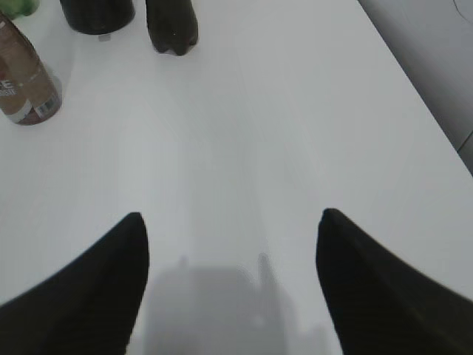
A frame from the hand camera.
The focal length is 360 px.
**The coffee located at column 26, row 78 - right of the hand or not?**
No

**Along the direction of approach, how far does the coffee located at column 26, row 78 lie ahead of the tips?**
9.3 inches

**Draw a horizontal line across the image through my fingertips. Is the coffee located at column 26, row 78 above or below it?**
Above

